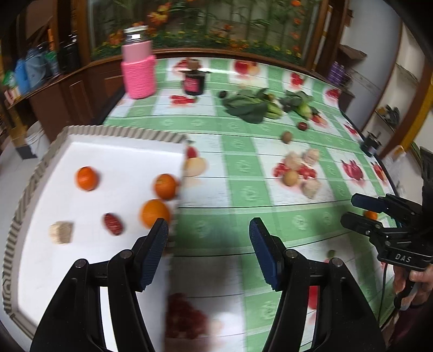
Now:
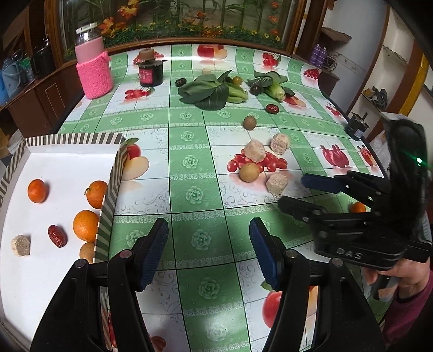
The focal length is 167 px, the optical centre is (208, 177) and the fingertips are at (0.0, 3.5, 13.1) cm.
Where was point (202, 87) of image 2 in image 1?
[244, 101]
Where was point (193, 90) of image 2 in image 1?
[237, 103]
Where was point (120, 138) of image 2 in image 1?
[184, 138]
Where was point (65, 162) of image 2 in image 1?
[117, 155]
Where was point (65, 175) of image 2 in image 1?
[118, 167]
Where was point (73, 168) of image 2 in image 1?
[128, 160]
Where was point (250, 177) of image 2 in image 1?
[291, 182]
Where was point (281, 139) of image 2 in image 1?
[313, 153]
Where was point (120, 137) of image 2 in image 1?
[184, 137]
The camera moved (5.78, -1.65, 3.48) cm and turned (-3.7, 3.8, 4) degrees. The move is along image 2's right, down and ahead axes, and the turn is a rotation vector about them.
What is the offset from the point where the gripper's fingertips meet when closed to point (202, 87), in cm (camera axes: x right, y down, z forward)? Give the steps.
Match in image 1: (244, 101)
Lens distortion: too large to triangulate
Estimated depth ≈ 29.3 cm
Right of the camera ≈ -1.3 cm
Down from the camera ≈ -17.8 cm
From the fingertips = (right, down, depth) - fingertips = (-1.3, -17.8, 29.3) - (0.0, 3.5, 13.1) = (-1.3, -21.3, 16.2) cm
If I closed now, would that point be between the fingertips? no
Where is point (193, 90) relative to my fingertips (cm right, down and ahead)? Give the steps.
Match in image 1: (237, 103)
Lens distortion: too large to triangulate
Estimated depth ≈ 29.8 cm
Right of the camera ≈ -3.0 cm
Down from the camera ≈ -17.4 cm
From the fingertips = (right, down, depth) - fingertips = (-3.0, -17.4, 29.8) - (0.0, 3.5, 13.1) = (-3.0, -20.9, 16.7) cm
If I closed now, would that point be between the fingertips? no
